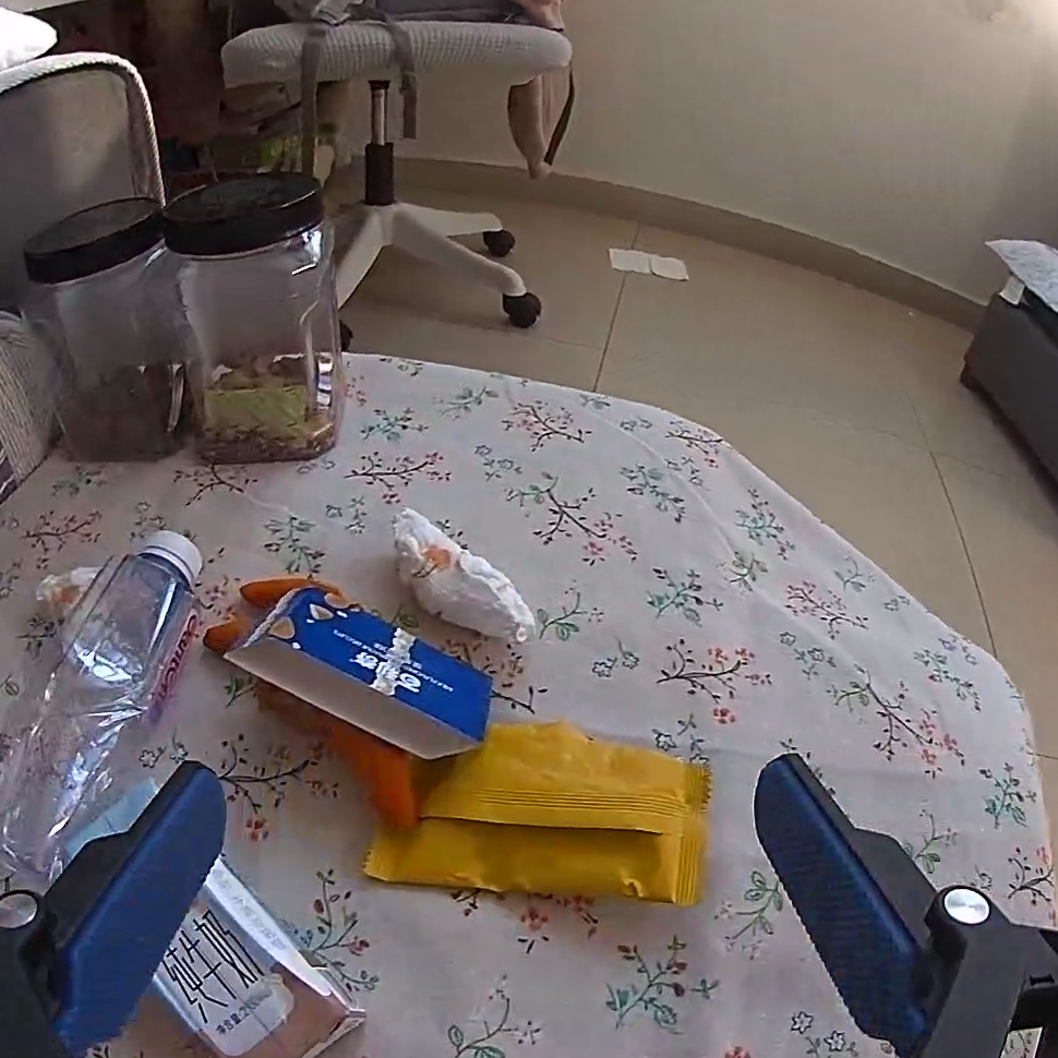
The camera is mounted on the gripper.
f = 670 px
What would the blue carton measure tip to tip? Use inches. Tell me briefly.
Somewhere around 3.8 inches.
What distance separates the yellow packet from the camera? Use inches. Tell me briefly.
That's 9.6 inches.
Please tell me the depth of the blue carton as seen from the camera. Use inches. Tell me briefly.
Maybe 9.8 inches.
